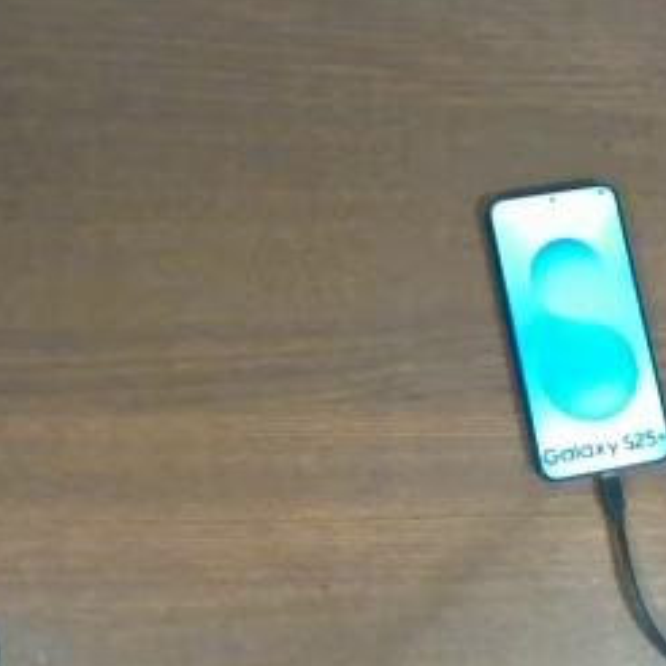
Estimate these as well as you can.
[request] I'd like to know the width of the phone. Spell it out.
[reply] seventy-five millimetres
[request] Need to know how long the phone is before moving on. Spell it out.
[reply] one hundred fifty-nine millimetres
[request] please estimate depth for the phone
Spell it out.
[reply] four hundred ninety millimetres
